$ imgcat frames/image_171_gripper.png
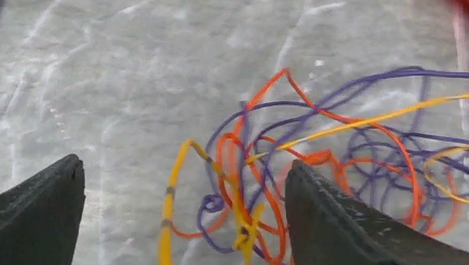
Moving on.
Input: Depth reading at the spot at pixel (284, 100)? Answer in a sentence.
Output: From where the picture was taken, the spot at pixel (284, 100) is about 28.2 centimeters away.
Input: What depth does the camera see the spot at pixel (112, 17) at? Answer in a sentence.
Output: In this image, the depth of the spot at pixel (112, 17) is roughly 27.1 centimeters.
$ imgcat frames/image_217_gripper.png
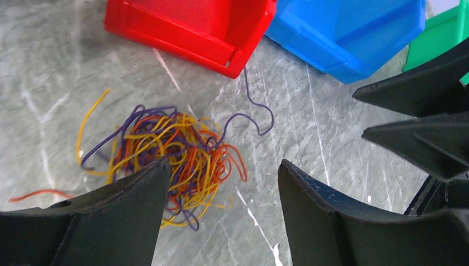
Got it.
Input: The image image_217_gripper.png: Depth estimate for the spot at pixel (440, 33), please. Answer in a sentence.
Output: The z-distance from the camera to the spot at pixel (440, 33) is 40.3 centimeters.
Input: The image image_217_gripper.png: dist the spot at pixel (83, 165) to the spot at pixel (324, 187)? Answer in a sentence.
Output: The distance from the spot at pixel (83, 165) to the spot at pixel (324, 187) is 18.4 centimeters.
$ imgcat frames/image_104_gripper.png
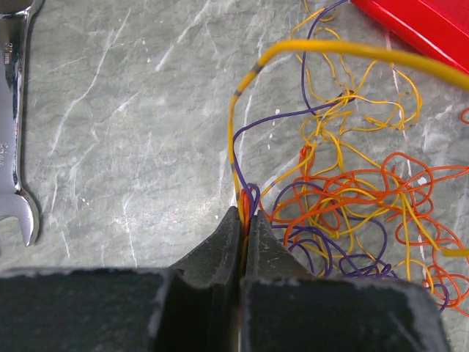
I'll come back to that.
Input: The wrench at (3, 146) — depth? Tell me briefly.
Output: The scene depth at the wrench at (3, 146) is 25.0 centimeters.
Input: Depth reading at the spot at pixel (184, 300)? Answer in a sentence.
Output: Measured from the camera, the spot at pixel (184, 300) is 4.1 centimeters away.
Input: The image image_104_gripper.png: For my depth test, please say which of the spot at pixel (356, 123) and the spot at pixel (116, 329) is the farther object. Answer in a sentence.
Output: Of the two, the spot at pixel (356, 123) and the spot at pixel (116, 329), the farther is the spot at pixel (356, 123).
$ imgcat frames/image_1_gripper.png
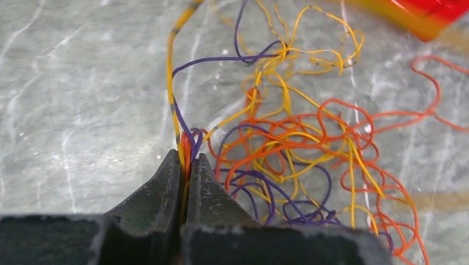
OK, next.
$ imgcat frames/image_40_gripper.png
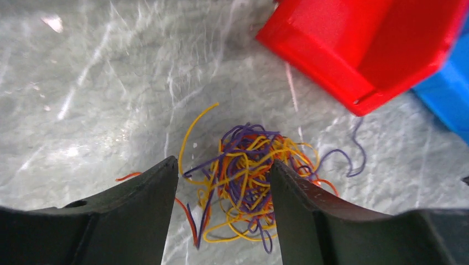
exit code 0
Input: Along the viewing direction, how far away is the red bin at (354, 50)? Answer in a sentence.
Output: Measured from the camera, the red bin at (354, 50) is 24.1 centimeters away.
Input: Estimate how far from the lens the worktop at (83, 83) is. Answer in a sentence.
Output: From the lens, the worktop at (83, 83) is about 17.9 centimeters away.
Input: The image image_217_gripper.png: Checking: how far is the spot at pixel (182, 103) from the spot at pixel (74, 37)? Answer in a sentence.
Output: The real-world distance between the spot at pixel (182, 103) and the spot at pixel (74, 37) is approximately 10.4 centimeters.
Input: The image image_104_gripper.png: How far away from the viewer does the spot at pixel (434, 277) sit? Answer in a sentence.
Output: From where the picture was taken, the spot at pixel (434, 277) is about 22.9 centimeters away.
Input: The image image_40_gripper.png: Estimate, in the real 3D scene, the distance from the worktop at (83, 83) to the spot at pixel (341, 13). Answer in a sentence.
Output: The spot at pixel (341, 13) lies at a distance from the worktop at (83, 83) of about 24.2 centimeters.
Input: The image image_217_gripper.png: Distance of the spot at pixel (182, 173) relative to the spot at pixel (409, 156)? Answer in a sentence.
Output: From the spot at pixel (409, 156) to the spot at pixel (182, 173) it is 20.5 centimeters.
